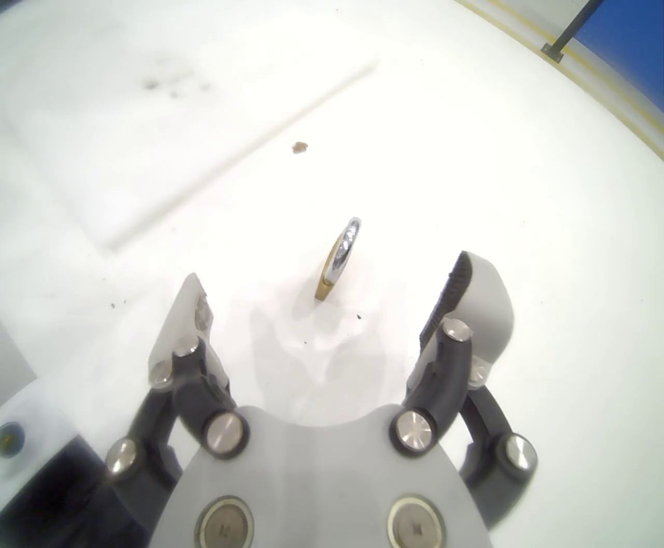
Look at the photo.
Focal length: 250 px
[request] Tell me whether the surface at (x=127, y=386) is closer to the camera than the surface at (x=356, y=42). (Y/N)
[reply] Y.
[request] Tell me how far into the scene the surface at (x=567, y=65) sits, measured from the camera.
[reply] 1290 mm.
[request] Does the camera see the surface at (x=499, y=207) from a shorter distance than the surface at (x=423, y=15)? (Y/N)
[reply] Y.
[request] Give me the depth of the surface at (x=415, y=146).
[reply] 225 mm.
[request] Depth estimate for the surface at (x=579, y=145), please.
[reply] 255 mm.
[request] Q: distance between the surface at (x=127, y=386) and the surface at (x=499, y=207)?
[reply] 311 mm.
